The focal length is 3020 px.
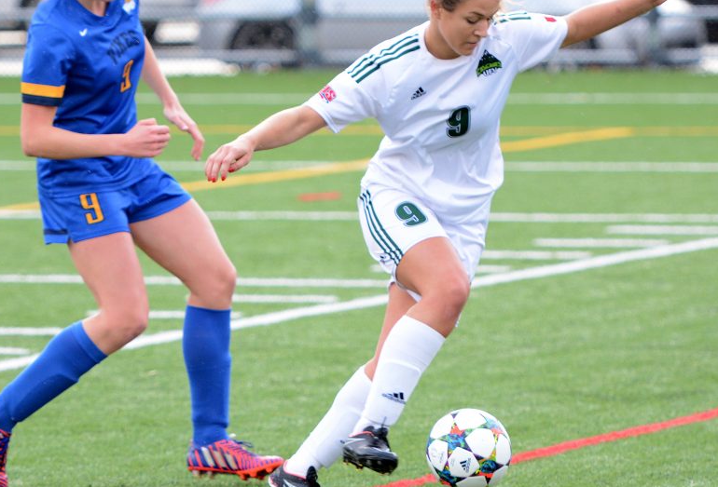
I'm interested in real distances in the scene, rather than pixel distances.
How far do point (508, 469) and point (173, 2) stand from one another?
3195cm

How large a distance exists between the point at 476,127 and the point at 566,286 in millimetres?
6892

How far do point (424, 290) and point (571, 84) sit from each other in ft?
91.4

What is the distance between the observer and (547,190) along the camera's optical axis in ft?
73.5

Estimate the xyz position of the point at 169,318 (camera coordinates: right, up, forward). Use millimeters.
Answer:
(-944, -376, 15008)

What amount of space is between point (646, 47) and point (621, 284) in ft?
73.8

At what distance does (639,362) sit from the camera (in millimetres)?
12678

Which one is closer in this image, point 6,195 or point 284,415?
point 284,415

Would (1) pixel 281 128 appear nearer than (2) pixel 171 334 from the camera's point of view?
Yes

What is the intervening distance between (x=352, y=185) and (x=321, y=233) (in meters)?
3.60

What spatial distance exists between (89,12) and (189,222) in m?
0.85

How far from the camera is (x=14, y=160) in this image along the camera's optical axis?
26.5m

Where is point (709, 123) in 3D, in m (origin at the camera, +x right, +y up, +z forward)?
(3.38, 1.16, 29.21)

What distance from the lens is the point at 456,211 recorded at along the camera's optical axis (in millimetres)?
9200

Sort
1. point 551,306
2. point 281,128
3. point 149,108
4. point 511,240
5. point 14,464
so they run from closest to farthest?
point 281,128
point 14,464
point 551,306
point 511,240
point 149,108

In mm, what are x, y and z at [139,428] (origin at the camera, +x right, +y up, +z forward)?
(-813, -687, 11176)

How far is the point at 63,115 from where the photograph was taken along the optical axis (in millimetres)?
9774

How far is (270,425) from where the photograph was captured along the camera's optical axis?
36.8 ft

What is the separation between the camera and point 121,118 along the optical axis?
10.1m

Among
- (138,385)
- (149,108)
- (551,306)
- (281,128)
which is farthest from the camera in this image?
(149,108)

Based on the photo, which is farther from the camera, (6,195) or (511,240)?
(6,195)

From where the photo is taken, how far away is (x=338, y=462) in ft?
33.8

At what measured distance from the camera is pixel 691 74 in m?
37.8
